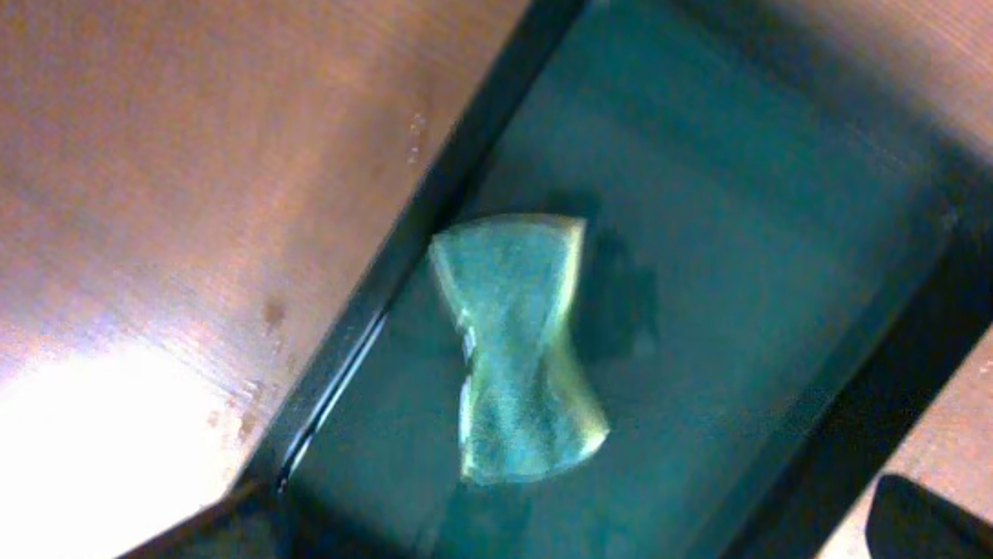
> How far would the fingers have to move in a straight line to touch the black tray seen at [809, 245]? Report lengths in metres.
0.177
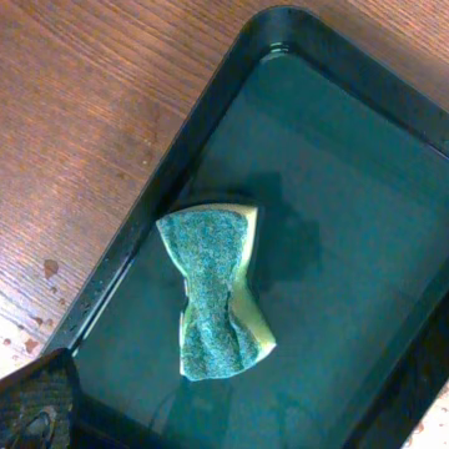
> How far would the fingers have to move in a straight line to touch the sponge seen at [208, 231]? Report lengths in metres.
0.125
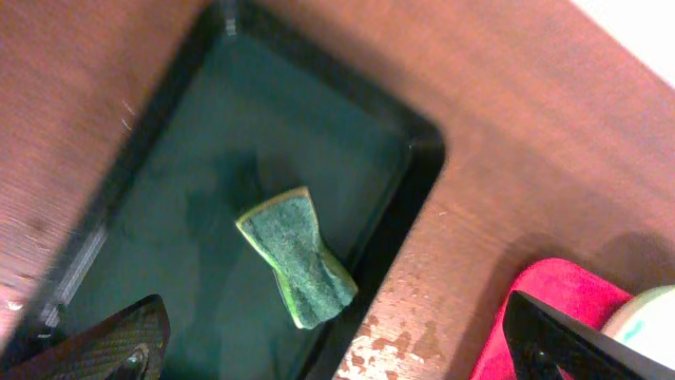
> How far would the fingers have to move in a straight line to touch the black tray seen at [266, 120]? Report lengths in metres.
0.184
